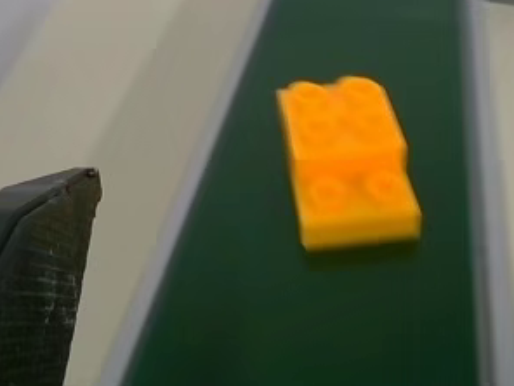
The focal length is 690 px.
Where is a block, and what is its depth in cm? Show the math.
Pixel: (349, 160)
Endpoints: (290, 170), (407, 152)
Apparent size = sqrt((407 - 290)^2 + (170 - 152)^2) = 118 px
Physical size: about 3.2 cm
Distance from the camera = focal length * physical size / apparent size = 690 * 3.2 / 118 = 18.7 cm
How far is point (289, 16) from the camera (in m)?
0.28
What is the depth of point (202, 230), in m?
0.19
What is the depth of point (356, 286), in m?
0.17
